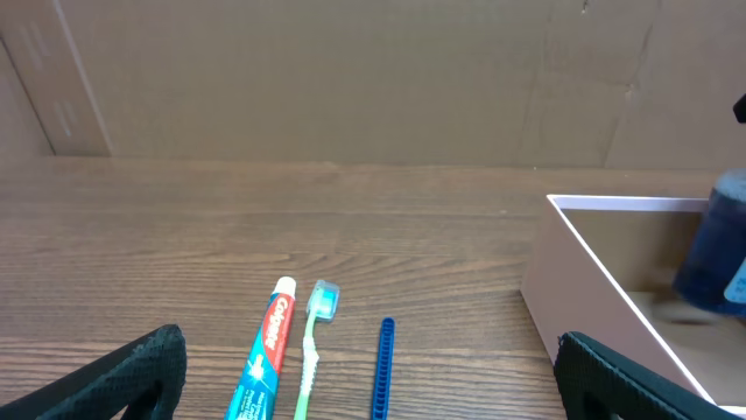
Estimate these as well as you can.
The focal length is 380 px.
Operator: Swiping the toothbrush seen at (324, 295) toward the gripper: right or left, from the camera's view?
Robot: right
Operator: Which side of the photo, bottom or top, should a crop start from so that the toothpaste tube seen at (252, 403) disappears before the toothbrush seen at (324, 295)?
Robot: bottom
